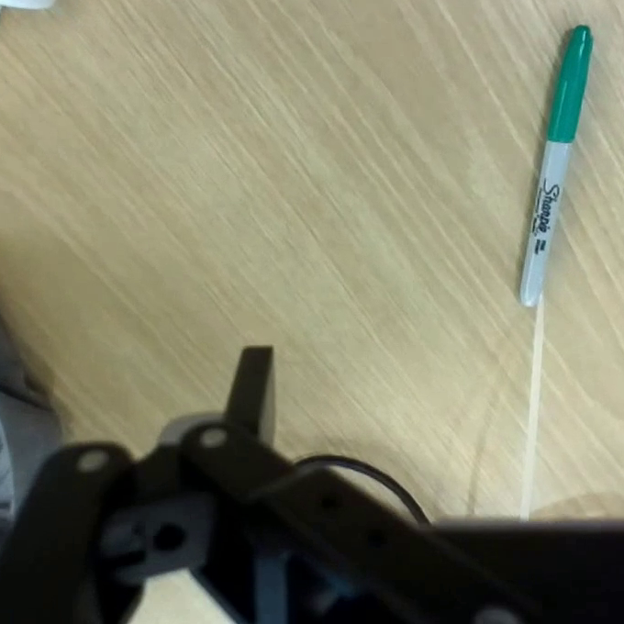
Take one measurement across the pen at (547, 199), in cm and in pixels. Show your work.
Physical size ≈ 13.6 cm
Edges: (526, 305), (582, 26)
Apparent size = √((582 − 526)² + (305 − 26)²) = 285 px
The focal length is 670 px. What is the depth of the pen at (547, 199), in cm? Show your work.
Distance from the camera = focal length × physical size ÷ apparent size = 670 × 13.6 ÷ 285 = 32.0 cm
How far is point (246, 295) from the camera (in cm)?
36.2
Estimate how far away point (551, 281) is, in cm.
35.5
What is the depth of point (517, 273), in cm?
35.4
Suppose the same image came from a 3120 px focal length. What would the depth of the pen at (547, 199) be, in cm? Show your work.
Distance from the camera = focal length × physical size ÷ apparent size = 3120 × 13.6 ÷ 285 = 148.9 cm
